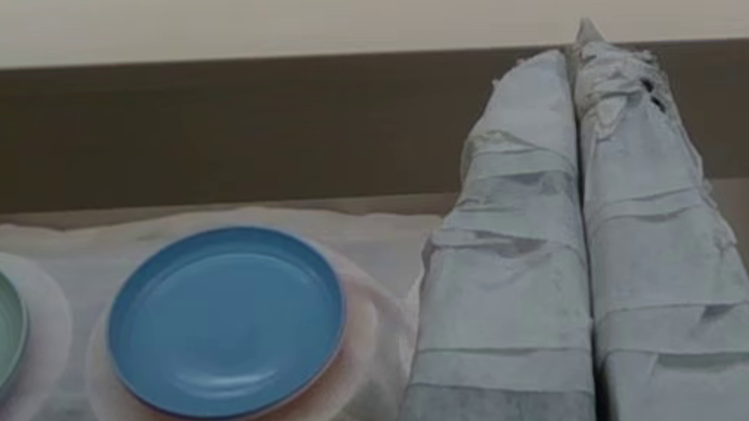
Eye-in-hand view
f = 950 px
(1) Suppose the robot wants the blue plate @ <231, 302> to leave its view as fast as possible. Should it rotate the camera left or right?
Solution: right
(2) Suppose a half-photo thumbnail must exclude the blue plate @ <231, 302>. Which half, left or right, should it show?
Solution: right
